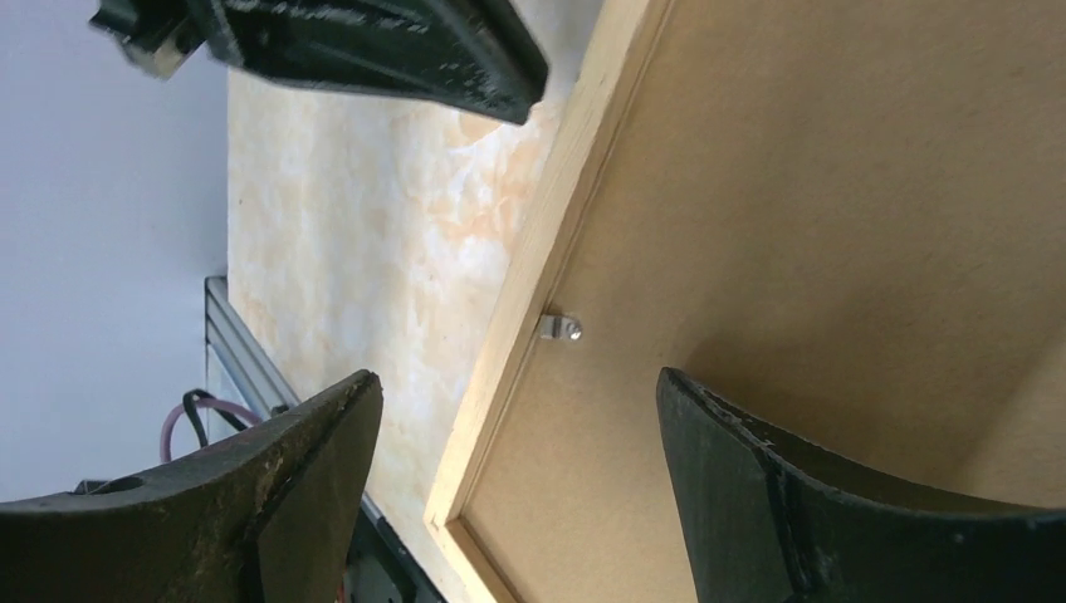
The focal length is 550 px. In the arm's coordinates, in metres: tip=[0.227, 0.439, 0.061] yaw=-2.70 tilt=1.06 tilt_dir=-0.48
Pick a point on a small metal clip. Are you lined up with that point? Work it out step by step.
Small metal clip: at (561, 327)
Spot straight below the gripper: (601, 362)
Error right in the picture ≈ -0.016 m
Error up in the picture ≈ 0.010 m
Picture right, in the arm's axes = (cos(yaw), sin(yaw)) = (cos(-2.70), sin(-2.70)) = (-0.904, -0.427)
Picture up, in the arm's axes = (-sin(yaw), cos(yaw)) = (0.427, -0.904)
Move = error right × picture right + error up × picture up = -0.016 × (-0.904, -0.427) + 0.010 × (0.427, -0.904) = (0.019, -0.002) m
New position = tip + move = (0.227, 0.439) + (0.019, -0.002) = (0.246, 0.437) m
Length of the move = √(0.019² + (-0.002)²) = 0.019 m
Lined up (within 0.02 m)? 0.019 < 0.02, so yes
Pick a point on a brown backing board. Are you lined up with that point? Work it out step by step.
Brown backing board: at (820, 254)
Spot straight below the gripper: (601, 362)
Error right in the picture ≈ 0.064 m
Error up in the picture ≈ 0.034 m
Picture right, in the arm's axes = (cos(yaw), sin(yaw)) = (cos(-2.70), sin(-2.70)) = (-0.904, -0.427)
Picture up, in the arm's axes = (-sin(yaw), cos(yaw)) = (0.427, -0.904)
Move = error right × picture right + error up × picture up = 0.064 × (-0.904, -0.427) + 0.034 × (0.427, -0.904) = (-0.043, -0.058) m
New position = tip + move = (0.227, 0.439) + (-0.043, -0.058) = (0.184, 0.381) m
Length of the move = √((-0.043)² + (-0.058)²) = 0.072 m
Lined up (within 0.02 m)? 0.072 ≥ 0.02, so no
